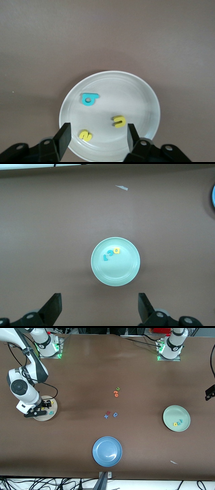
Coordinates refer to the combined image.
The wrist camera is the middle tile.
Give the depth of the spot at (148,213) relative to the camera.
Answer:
0.543 m
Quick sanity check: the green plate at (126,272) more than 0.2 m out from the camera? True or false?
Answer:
True
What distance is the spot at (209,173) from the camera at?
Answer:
0.534 m
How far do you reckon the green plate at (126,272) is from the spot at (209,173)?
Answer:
0.533 m
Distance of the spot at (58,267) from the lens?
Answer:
0.556 m
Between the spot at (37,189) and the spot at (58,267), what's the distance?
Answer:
0.347 m
